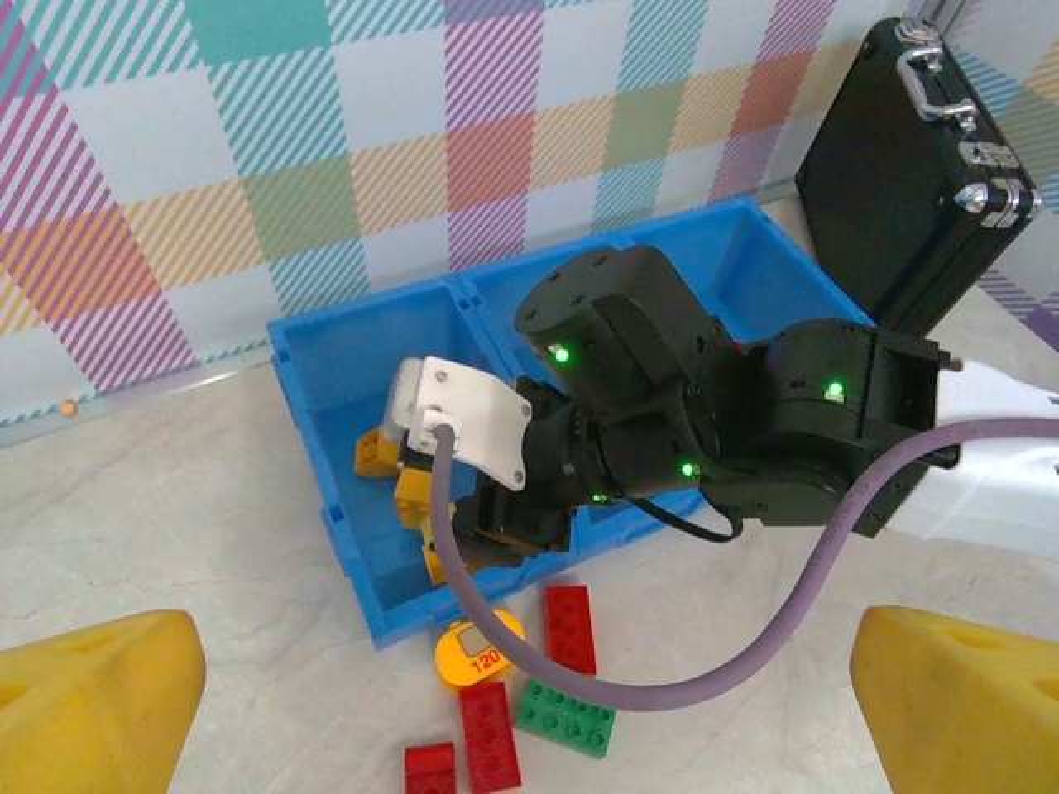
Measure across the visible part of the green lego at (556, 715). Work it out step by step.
True size ≈ 6.4 cm
Endpoints: (519, 701), (609, 735)
Size in the image = √((609 − 519)² + (735 − 701)²) = 96 px
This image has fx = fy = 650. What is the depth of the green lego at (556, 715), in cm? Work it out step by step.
Distance from the camera = focal length × true size ÷ size in the image = 650 × 6.4 ÷ 96 = 43.3 cm
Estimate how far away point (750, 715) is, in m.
0.460
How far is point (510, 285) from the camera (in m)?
0.562
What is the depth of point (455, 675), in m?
0.432
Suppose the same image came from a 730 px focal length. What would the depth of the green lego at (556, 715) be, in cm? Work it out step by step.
Distance from the camera = focal length × true size ÷ size in the image = 730 × 6.4 ÷ 96 = 48.7 cm
